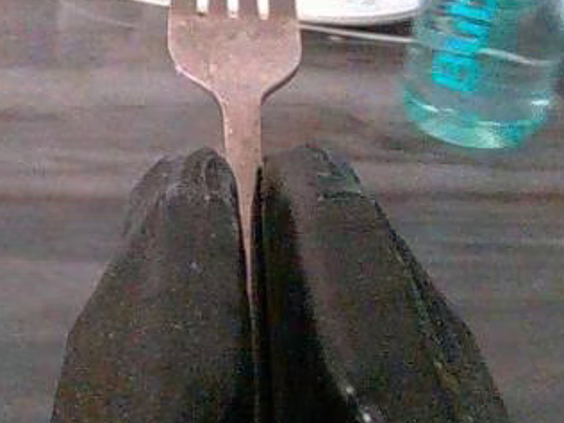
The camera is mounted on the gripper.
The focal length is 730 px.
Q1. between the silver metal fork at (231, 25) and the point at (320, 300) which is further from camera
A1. The silver metal fork at (231, 25) is the farther one.

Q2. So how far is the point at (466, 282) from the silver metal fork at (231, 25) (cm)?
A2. 16.6 centimeters

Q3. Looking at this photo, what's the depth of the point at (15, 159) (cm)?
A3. It's about 29.6 centimeters away.

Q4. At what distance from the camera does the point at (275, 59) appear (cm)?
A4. Depth: 12.2 centimeters.

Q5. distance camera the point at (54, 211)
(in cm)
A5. Its depth is about 26.9 centimeters.

